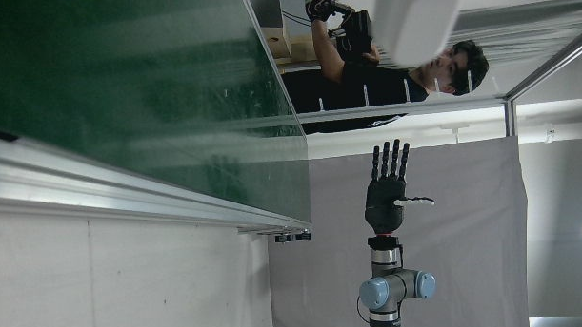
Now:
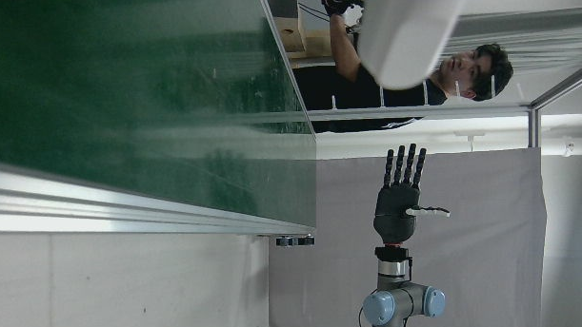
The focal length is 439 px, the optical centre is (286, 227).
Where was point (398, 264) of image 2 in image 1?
[390, 252]
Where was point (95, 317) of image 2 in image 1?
[126, 306]
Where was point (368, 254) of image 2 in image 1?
[361, 246]
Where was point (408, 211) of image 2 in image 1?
[395, 202]
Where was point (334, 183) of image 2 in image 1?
[326, 181]
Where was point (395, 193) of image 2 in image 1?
[383, 186]
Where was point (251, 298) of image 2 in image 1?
[255, 294]
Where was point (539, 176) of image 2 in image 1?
[518, 163]
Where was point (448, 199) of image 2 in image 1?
[433, 189]
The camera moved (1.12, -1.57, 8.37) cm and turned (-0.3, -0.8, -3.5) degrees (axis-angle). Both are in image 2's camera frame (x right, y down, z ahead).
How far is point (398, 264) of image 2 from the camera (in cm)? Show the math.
In image 1: (390, 252)
Lens distortion: small
Corrected for the turn = (390, 252) rotated by (0.3, 0.8, 3.5) degrees = (395, 256)
Parallax in y = 256 - 264 = -8 px, too small to triangulate
Depth by eye ~ 116.6 cm
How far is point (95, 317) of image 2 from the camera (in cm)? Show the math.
In image 1: (126, 306)
Lens distortion: small
Corrected for the turn = (126, 306) rotated by (0.3, 0.8, 3.5) degrees = (129, 294)
Parallax in x = 129 - 95 = 34 px
Pixels from centre = 129 - 286 = -157 px
Depth = (focal length * move right - pixels from centre * move ahead) / parallax = (439 * 1.12 - (-157) * 8.37) / 34 = (491.68 - (-1314.09)) / 34 = 1805.77 / 34 = 53.1 cm
